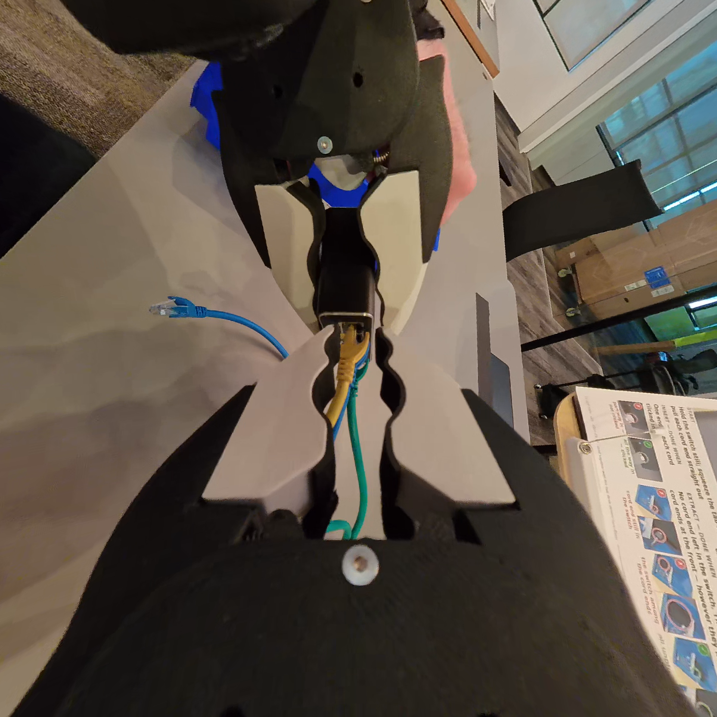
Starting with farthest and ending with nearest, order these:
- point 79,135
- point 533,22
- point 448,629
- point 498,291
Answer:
point 533,22 → point 79,135 → point 498,291 → point 448,629

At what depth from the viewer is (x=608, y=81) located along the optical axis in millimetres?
3579

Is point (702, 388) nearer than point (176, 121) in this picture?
No

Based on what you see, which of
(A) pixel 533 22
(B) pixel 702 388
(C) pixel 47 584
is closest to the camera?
(C) pixel 47 584

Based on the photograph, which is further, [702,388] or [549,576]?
[702,388]

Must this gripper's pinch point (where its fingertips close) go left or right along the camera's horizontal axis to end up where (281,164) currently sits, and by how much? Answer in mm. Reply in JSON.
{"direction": "left", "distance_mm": 35}

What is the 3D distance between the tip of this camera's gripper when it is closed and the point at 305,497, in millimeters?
96

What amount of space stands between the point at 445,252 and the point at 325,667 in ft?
2.178

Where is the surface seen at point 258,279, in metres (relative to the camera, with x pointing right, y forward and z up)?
(-0.109, 0.327, 0.086)

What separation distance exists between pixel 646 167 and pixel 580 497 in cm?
658.7

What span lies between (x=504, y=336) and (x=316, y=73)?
0.677m

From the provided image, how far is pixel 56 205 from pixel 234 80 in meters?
0.227

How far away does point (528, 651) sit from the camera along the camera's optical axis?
0.041 m

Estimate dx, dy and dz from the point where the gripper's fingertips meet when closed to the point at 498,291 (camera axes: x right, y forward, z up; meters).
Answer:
(0.343, 0.584, 0.148)

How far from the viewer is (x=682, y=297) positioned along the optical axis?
1367mm

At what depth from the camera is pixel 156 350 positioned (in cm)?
24.9

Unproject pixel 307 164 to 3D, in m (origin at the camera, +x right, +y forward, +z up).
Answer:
(-0.022, 0.130, 0.083)

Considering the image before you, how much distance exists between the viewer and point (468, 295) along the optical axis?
632mm

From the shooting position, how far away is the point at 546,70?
3.805 meters

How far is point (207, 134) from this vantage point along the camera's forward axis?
1.073 ft

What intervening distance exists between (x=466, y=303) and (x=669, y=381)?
6.612 ft

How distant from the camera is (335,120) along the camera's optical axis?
0.113 meters

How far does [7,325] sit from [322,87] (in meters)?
0.250

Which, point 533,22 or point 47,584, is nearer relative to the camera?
point 47,584

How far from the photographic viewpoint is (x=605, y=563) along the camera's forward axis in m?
0.054

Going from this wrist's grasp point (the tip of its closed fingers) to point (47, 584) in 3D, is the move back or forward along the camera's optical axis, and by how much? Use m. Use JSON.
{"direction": "forward", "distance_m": 0.028}

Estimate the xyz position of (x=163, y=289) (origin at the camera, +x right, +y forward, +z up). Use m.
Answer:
(-0.172, 0.266, 0.061)
